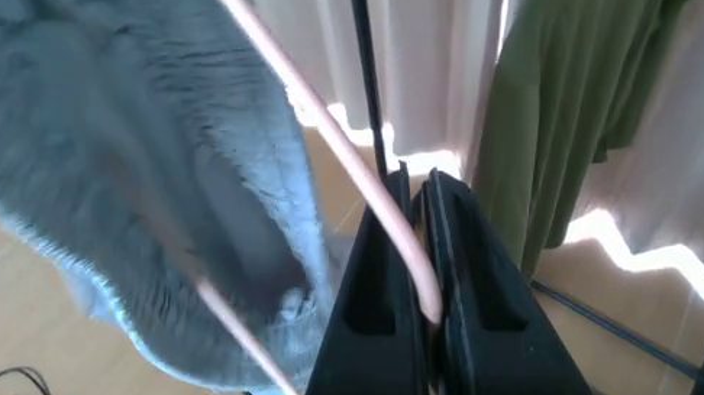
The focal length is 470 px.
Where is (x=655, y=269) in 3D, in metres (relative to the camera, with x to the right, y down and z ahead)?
(0.681, 0.163, 1.005)

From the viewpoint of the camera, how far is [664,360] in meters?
0.92

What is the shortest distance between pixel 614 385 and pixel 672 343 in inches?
6.14

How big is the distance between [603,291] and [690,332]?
18.4cm

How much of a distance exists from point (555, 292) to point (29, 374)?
1.27 metres

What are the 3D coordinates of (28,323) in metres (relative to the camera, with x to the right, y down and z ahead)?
(-0.838, 0.328, 1.265)

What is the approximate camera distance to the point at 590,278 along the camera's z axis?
102.8 centimetres

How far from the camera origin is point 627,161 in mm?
901

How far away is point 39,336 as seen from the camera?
4.066ft

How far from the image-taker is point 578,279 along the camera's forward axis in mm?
1031

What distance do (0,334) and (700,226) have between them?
1677mm

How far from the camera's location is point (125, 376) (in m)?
1.14

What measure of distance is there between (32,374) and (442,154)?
1.17 meters

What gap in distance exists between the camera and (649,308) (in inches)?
38.17

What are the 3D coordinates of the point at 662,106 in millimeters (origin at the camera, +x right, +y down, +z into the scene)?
(524, -154, 758)

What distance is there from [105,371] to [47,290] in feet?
1.03

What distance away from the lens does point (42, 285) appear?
1.31m

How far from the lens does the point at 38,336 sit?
1.24 meters
